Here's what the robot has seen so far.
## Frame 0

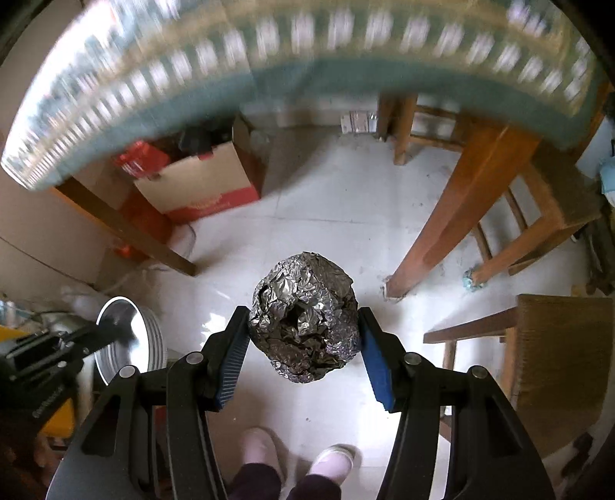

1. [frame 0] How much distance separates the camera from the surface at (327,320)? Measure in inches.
3.8 inches
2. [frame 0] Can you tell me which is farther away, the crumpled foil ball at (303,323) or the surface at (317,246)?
the surface at (317,246)
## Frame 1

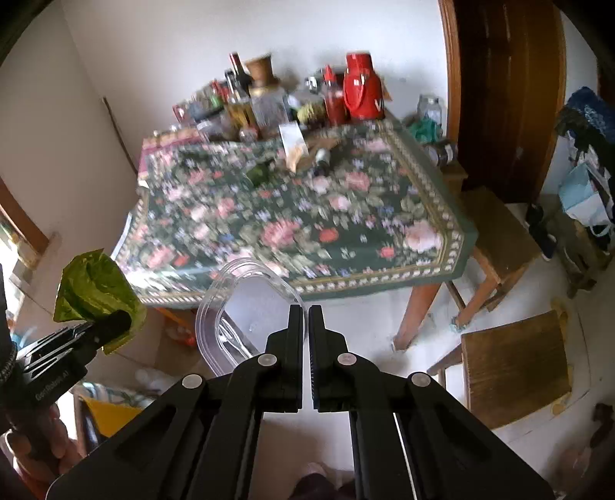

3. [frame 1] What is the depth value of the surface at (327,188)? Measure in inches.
15.7 inches
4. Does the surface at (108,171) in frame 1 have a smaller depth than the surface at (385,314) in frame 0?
no
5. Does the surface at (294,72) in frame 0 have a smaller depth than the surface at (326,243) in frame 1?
yes
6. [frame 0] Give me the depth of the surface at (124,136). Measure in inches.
5.3 inches
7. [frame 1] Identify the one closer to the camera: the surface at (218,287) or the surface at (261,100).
the surface at (218,287)
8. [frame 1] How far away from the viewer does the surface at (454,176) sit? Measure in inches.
28.9 inches
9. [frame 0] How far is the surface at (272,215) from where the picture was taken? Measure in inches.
31.9 inches
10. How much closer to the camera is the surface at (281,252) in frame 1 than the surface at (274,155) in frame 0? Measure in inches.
23.3 inches
